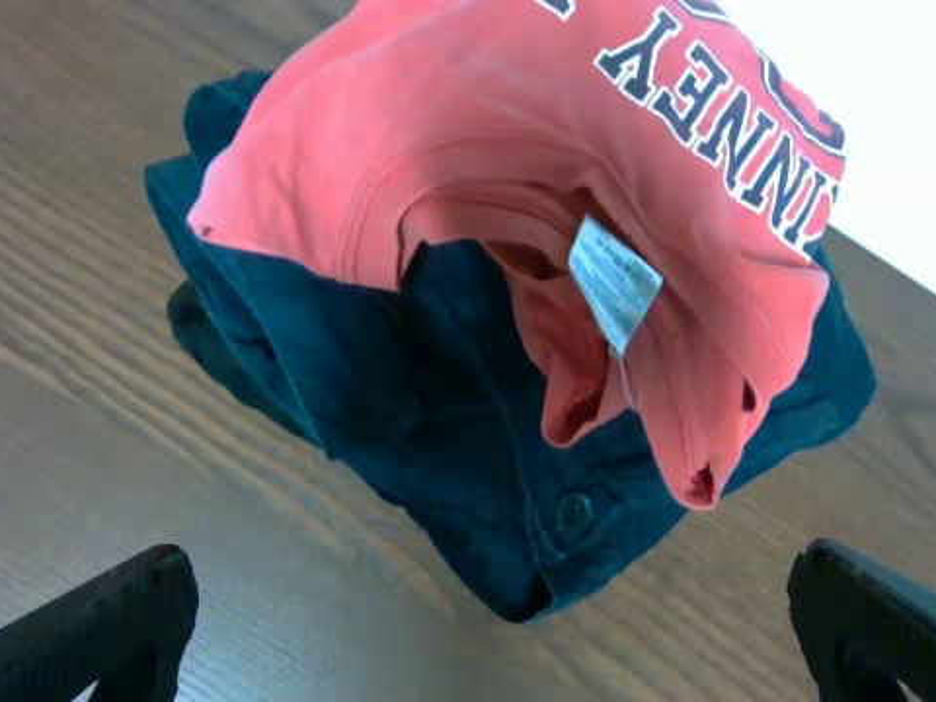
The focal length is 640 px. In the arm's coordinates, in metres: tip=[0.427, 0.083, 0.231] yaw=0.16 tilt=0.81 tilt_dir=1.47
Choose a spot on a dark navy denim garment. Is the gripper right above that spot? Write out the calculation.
Dark navy denim garment: pixel (394, 373)
Spot straight below the gripper: (363, 564)
Error right in the image ≈ -0.002 m
Error up in the image ≈ 0.068 m
Image right, in the arm's axes = (cos(yaw), sin(yaw)) = (cos(0.16), sin(0.16)) = (0.987, 0.159)
Image up, in the arm's axes = (-sin(yaw), cos(yaw)) = (-0.159, 0.987)
Move = error right × image right + error up × image up = -0.002 × (0.987, 0.159) + 0.068 × (-0.159, 0.987) = (-0.013, 0.067) m
Target = tip + move = (0.427, 0.083) + (-0.013, 0.067) = (0.414, 0.150) m
Distance to move = √((-0.013)² + 0.067²) = 0.068 m
Lined up (within 0.02 m)? 0.068 ≥ 0.02, so no
